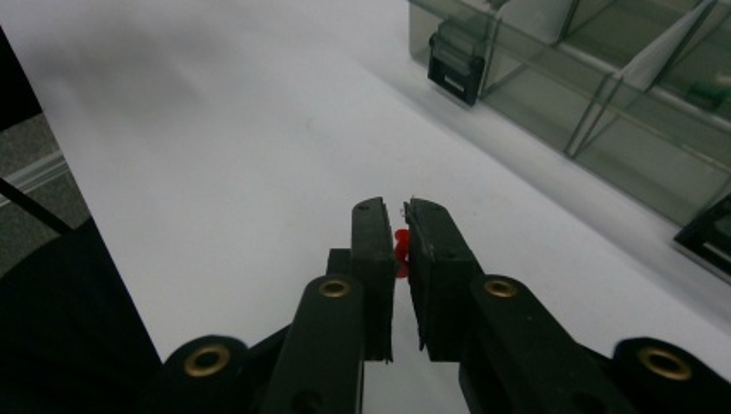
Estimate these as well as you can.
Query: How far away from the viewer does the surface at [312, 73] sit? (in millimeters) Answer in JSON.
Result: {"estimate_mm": 199}
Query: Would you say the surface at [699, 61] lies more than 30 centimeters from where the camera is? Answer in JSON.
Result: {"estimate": false}
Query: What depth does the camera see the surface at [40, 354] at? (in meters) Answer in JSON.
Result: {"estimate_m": 0.221}
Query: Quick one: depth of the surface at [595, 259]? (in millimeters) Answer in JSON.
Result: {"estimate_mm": 132}
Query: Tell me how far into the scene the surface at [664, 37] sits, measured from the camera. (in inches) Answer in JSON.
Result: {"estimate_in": 5.1}
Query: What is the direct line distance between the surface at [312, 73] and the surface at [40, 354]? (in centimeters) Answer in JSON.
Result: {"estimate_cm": 23.0}
